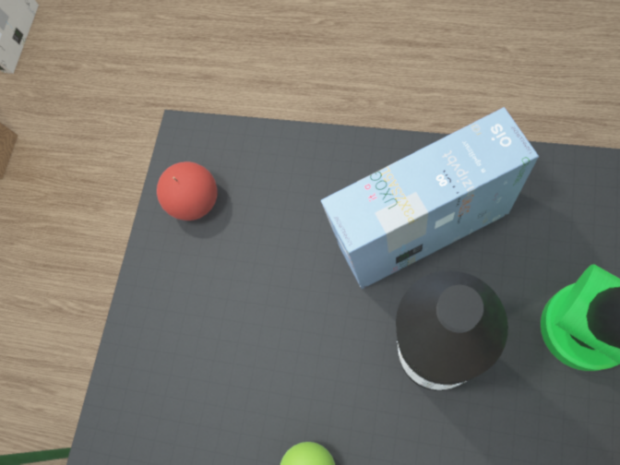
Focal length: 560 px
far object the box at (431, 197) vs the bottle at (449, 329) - the box
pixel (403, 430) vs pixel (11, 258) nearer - pixel (403, 430)
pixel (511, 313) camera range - 66 centimeters
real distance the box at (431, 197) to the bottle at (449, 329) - 19 centimeters
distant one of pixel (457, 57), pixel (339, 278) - pixel (457, 57)
